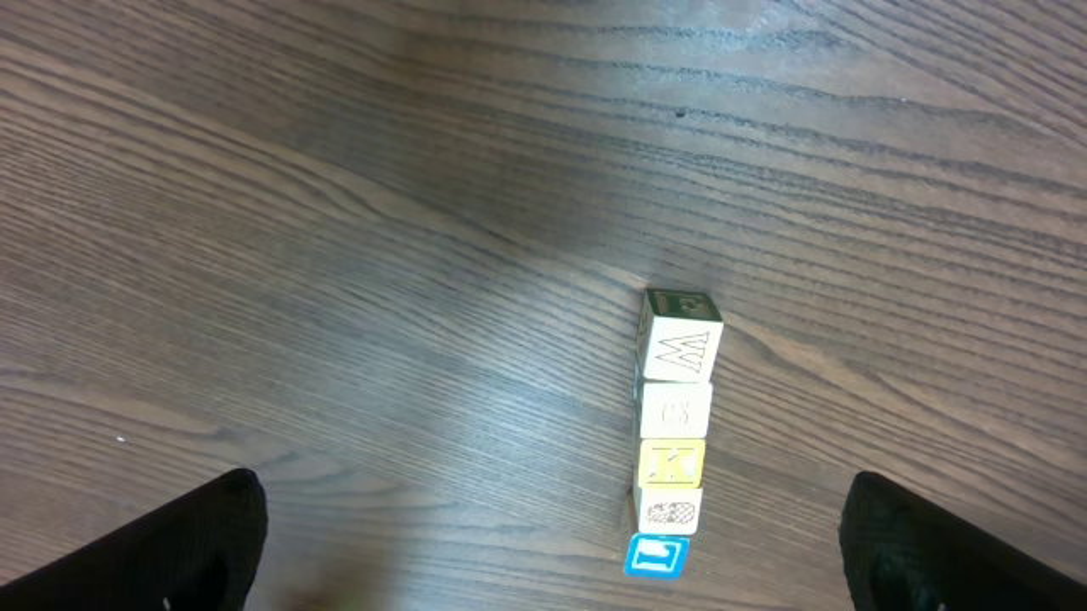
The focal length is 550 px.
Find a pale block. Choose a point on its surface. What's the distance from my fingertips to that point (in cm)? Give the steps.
Where the fingertips would meet: at (540, 501), depth: about 9.5 cm
Pale block: at (681, 328), depth: about 23.1 cm
Ahead = object depth - fingertip depth = 23.1 - 9.5 = 13.6 cm
Right of the fingertips: about 5.8 cm
Down from the fingertips: about -2.5 cm
Total distance = sqrt(ahead^2 + right^2 + down^2) = sqrt(13.6^2 + 5.8^2 + (-2.5)^2) = 15.0 cm
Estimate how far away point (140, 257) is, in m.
0.255
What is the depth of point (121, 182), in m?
0.241
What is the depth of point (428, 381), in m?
0.280
